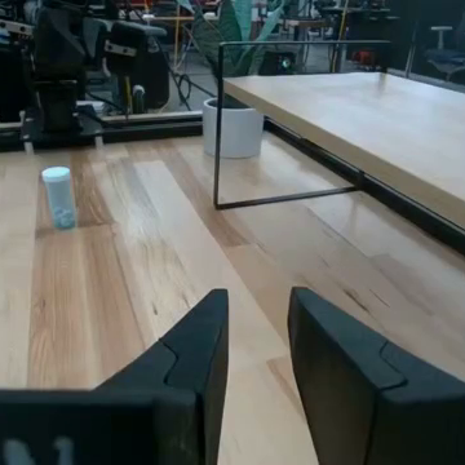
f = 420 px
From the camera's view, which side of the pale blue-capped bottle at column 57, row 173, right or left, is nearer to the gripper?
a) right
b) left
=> a) right
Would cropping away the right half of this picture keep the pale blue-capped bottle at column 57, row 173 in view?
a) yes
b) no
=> a) yes
